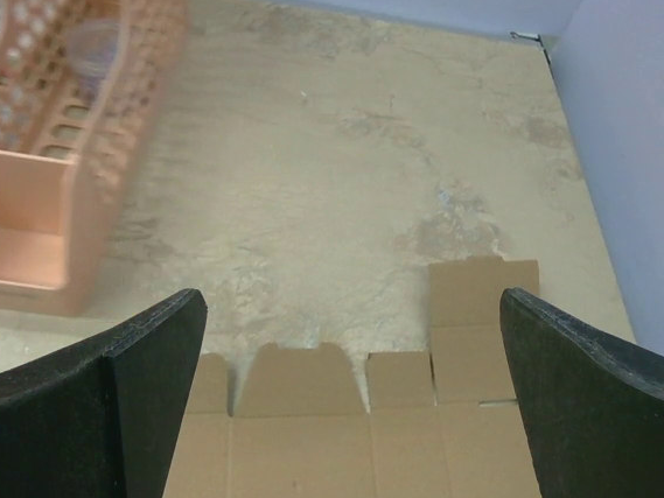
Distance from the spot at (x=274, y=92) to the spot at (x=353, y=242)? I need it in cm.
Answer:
18
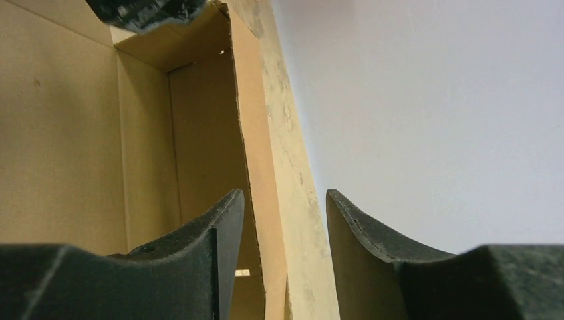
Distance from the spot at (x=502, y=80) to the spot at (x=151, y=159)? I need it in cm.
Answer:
57
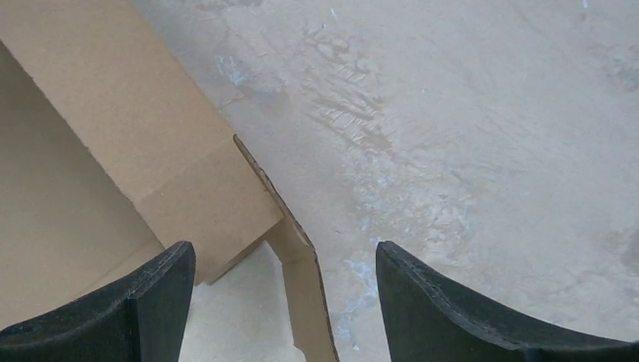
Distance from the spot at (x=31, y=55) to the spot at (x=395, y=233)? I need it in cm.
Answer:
22
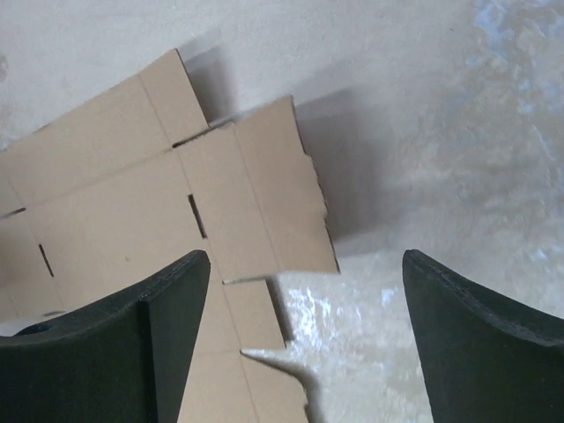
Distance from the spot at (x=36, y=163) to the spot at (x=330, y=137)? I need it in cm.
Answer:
26
